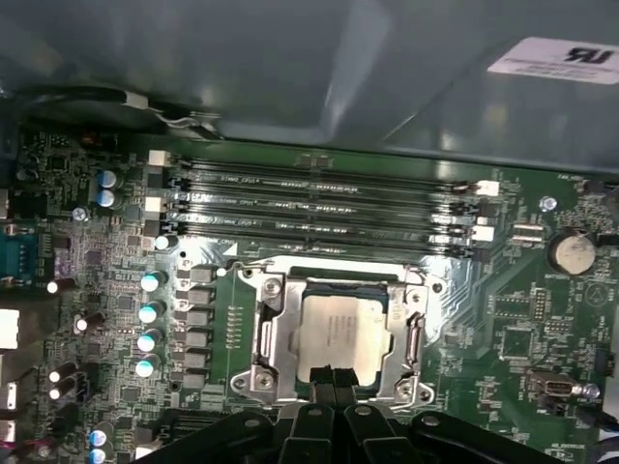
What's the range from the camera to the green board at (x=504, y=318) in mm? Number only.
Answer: 197
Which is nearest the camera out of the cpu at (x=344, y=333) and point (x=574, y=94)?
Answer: point (x=574, y=94)
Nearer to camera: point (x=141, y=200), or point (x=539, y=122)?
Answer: point (x=539, y=122)
